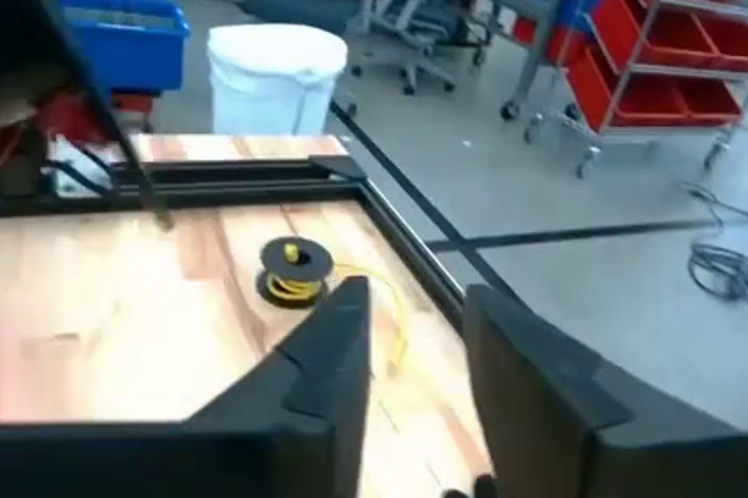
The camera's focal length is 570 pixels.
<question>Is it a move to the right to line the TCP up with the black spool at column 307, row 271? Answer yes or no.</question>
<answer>No.</answer>
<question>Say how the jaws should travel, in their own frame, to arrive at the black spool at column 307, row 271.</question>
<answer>66 millimeters to the left; 180 millimeters down; 366 millimeters forward.</answer>
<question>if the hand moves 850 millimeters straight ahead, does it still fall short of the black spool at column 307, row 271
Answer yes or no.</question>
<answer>No.</answer>
